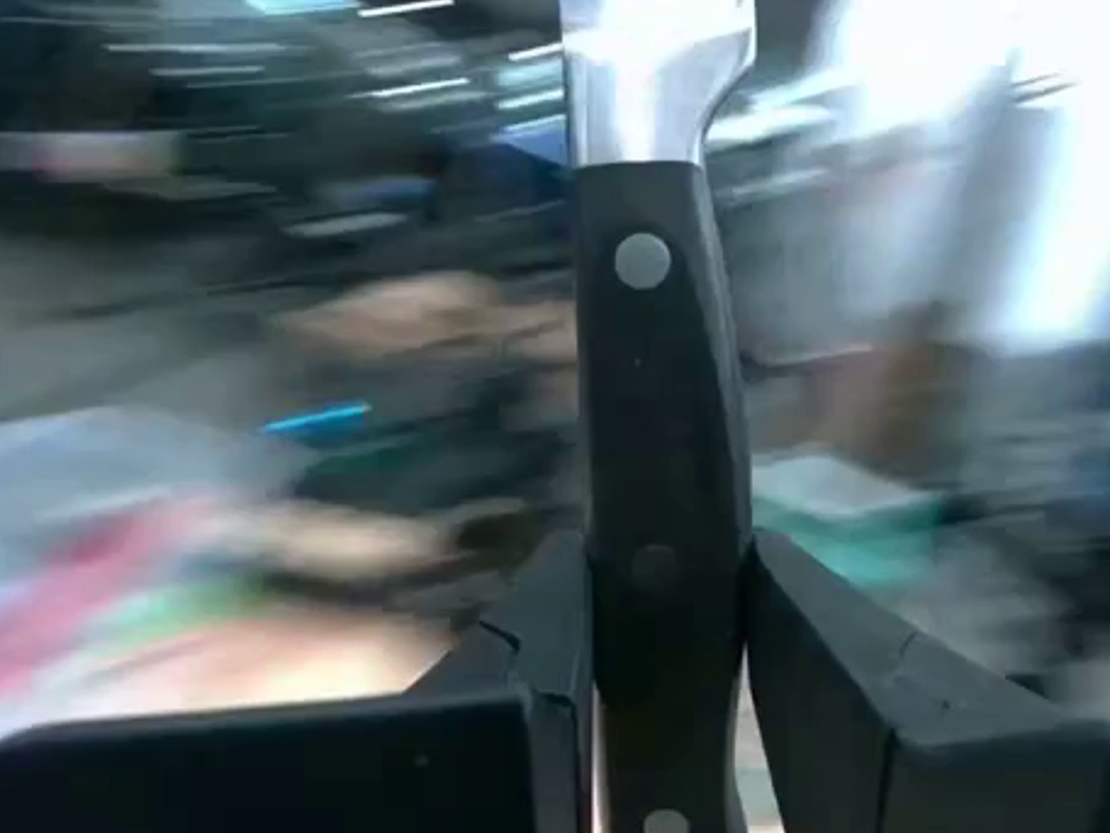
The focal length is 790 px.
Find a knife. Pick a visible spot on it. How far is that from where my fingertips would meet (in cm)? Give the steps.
Where the fingertips would meet: at (694, 571), depth ≈ 11.0 cm
Knife: at (656, 40), depth ≈ 9.4 cm
Ahead = object depth − fingertip depth = 9.4 − 11.0 = -1.6 cm
Right of the fingertips ≈ -0.6 cm
Down from the fingertips ≈ -6.6 cm
Total distance = √(ahead² + right² + down²) = √((-1.6)² + (-0.6)² + (-6.6)²) = 6.8 cm
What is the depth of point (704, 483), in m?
0.094
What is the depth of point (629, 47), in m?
0.094
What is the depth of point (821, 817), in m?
0.079
